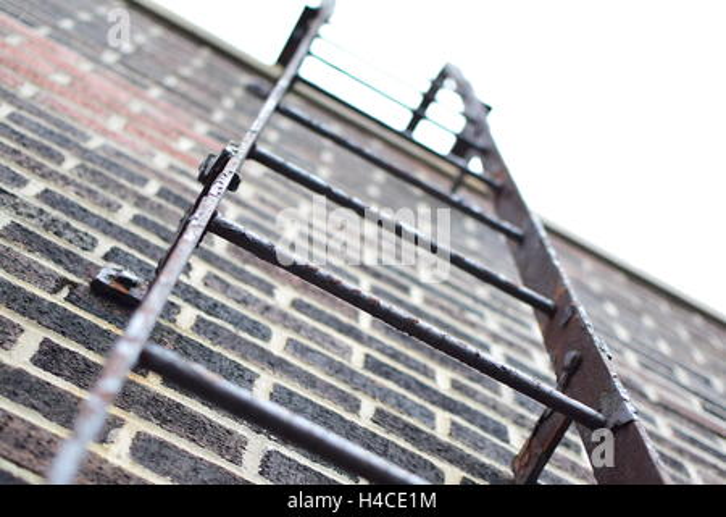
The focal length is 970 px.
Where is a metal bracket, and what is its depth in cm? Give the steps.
Pixel: (546, 432)
Edges: (523, 483), (579, 353)
Apparent size = √((579 − 523)² + (483 − 353)²) = 142 px
Physical size ≈ 13.8 cm
Distance = focal length × physical size ÷ apparent size = 970 × 13.8 ÷ 142 = 94.3 cm
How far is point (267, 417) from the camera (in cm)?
70.0
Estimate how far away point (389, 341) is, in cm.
114.2
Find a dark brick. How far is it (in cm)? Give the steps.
Pixel: (144, 403)
Edges: (37, 351), (242, 451)
Apparent size = √((242 − 37)² + (451 − 351)²) = 228 px
Physical size ≈ 20.2 cm
Distance = focal length × physical size ÷ apparent size = 970 × 20.2 ÷ 228 = 85.9 cm
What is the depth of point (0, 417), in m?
0.773
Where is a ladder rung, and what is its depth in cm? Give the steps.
Pixel: (407, 323)
Edges: (210, 223), (604, 424)
Apparent size = √((604 − 210)² + (424 − 223)²) = 442 px
Physical size ≈ 38.8 cm
Distance = focal length × physical size ÷ apparent size = 970 × 38.8 ÷ 442 = 85.1 cm
